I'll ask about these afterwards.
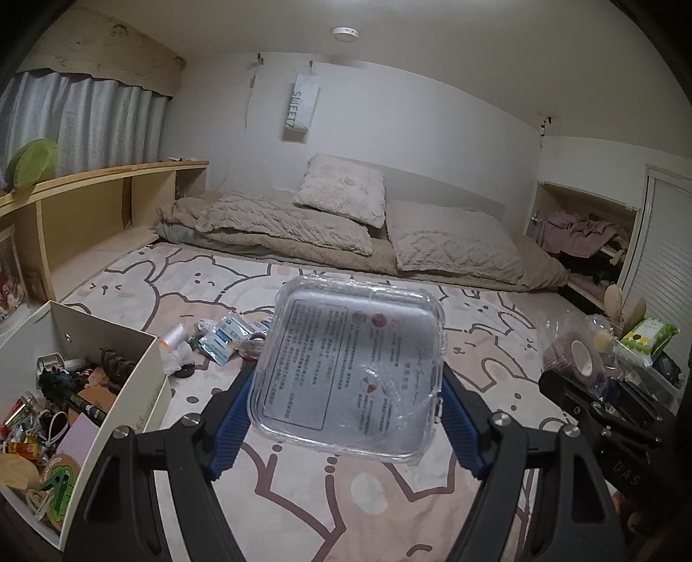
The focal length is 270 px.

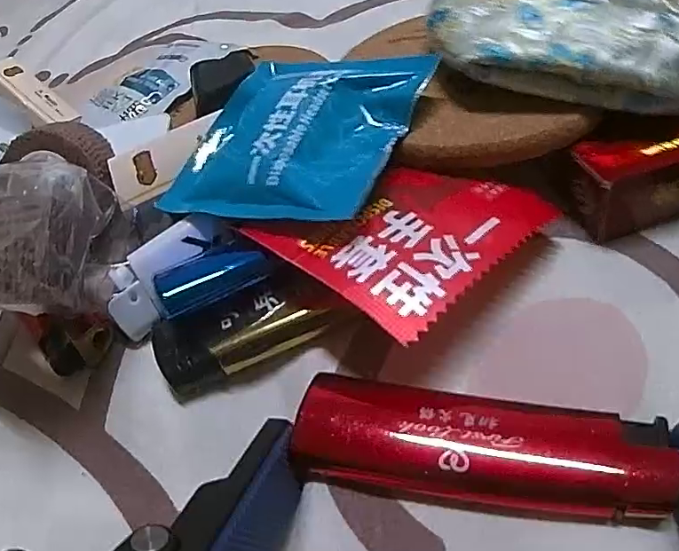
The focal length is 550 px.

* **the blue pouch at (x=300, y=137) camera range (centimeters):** 13.7
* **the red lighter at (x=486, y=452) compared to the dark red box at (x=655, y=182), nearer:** red lighter
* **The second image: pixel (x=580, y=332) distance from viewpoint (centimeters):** 12.0
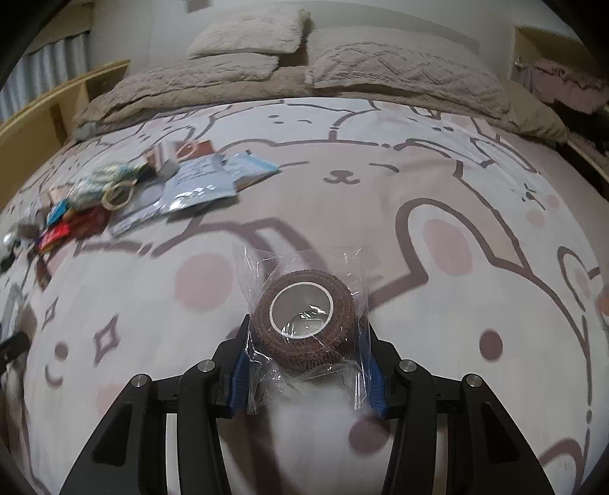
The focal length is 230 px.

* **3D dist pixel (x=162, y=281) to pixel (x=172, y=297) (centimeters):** 1.8
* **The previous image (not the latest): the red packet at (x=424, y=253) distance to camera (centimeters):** 11.8
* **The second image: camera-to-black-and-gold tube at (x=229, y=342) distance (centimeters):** 12.9
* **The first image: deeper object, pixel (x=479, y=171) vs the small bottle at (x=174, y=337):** pixel (x=479, y=171)
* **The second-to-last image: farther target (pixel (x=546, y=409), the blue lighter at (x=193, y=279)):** blue lighter at (x=193, y=279)
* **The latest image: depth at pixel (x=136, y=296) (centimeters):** 12.7
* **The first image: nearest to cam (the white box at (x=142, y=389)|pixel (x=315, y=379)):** pixel (x=315, y=379)
